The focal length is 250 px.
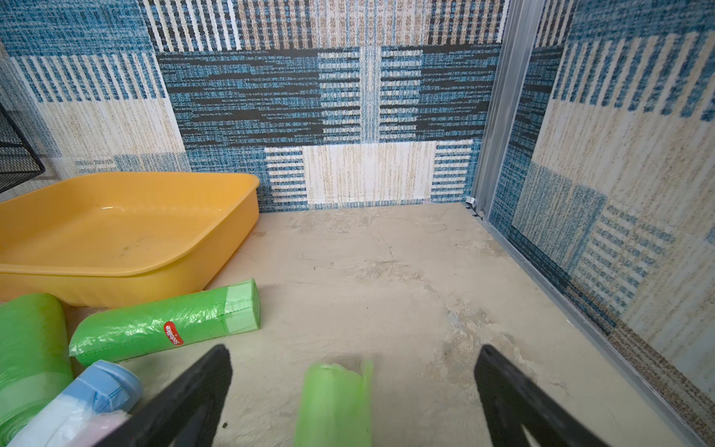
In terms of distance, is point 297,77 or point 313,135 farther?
point 313,135

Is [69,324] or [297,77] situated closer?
[69,324]

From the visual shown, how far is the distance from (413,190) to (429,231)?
12.3 cm

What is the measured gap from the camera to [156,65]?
0.403 meters

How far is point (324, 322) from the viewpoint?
0.271 metres

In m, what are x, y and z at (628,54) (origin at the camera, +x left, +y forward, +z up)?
(-0.274, 0.248, 0.155)

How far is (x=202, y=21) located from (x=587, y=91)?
1.744 ft

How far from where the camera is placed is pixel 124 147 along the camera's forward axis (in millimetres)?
454

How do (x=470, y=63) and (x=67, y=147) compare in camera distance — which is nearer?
(x=470, y=63)

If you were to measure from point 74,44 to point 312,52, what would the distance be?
363 mm

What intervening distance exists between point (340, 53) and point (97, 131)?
1.457 ft

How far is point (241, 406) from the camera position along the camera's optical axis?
20.6cm

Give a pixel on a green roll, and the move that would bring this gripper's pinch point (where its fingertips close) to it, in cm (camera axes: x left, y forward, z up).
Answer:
[333, 402], offset (1.4, 6.9, -6.0)

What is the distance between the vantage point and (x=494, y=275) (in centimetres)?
32.3

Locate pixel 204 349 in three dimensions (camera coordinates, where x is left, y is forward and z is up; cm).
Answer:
(14.7, 24.7, -11.8)

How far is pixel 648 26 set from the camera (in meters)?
0.232

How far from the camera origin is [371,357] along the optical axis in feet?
0.781

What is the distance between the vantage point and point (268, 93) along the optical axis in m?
0.429
